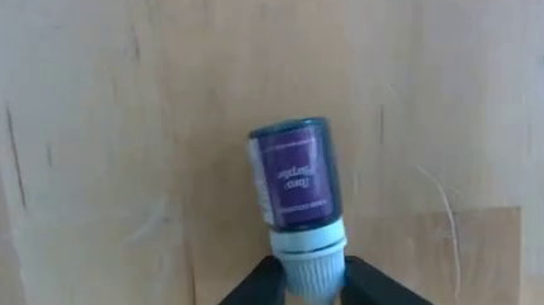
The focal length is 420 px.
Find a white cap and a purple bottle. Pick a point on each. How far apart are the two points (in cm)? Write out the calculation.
White cap: at (310, 249), depth ≈ 8.5 cm
Purple bottle: at (289, 144), depth ≈ 8.1 cm
Difference in the image plane ≈ 2.1 cm
Depth difference = 8.5 − 8.1 = 0.4 cm
Total distance = √(difference in the image plane² + depth difference²) = √(2.1² + 0.4²) = 2.1 cm
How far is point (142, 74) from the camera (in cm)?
9.6
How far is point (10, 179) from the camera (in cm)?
9.9
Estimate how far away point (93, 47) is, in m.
0.10
